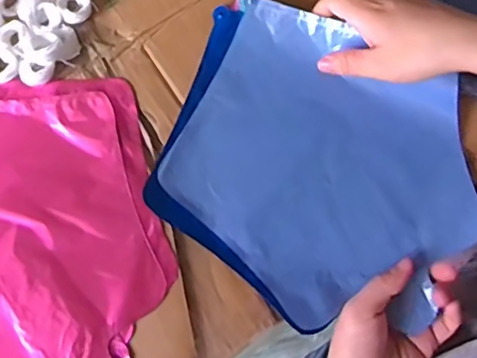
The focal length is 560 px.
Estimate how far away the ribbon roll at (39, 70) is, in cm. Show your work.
Edges: (18, 72), (54, 72)
Physical size ~ 2.8 cm
Size in pixels = 54 - 18 = 36 px
Distance from the camera = focal length * physical size / size in pixels = 560 * 2.8 / 36 = 43.6 cm
